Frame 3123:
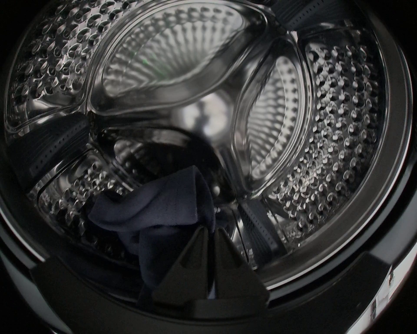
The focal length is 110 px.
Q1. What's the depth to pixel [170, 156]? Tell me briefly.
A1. It's roughly 0.229 m from the lens.

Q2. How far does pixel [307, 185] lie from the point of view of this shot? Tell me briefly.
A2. Its depth is about 0.191 m.

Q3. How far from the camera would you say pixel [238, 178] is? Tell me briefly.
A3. Roughly 0.261 m from the viewpoint.

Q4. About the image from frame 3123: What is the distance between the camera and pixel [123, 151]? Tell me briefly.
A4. It's about 0.220 m away.

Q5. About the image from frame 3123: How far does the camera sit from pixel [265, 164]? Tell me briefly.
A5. Around 0.279 m.

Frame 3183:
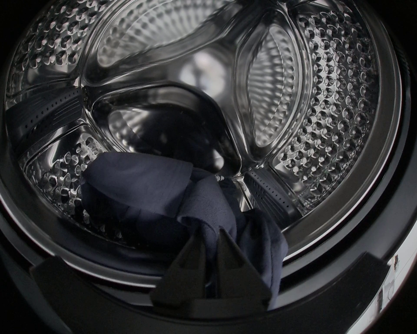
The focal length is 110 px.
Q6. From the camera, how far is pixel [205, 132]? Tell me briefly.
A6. It's about 0.218 m away.

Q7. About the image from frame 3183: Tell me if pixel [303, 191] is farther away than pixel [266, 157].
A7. no

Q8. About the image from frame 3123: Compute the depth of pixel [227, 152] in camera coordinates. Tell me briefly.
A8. Close to 0.216 m.

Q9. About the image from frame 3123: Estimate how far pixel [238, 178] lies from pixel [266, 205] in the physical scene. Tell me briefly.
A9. They're about 0.105 m apart.

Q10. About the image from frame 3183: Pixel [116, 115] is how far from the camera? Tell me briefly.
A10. I'd say 0.178 m.

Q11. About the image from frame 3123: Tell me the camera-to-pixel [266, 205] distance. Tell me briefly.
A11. Depth: 0.261 m.

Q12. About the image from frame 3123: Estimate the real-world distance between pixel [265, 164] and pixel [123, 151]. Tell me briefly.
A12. That's roughly 0.355 m.

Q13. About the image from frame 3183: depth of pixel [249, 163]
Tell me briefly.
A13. 0.281 m or so.

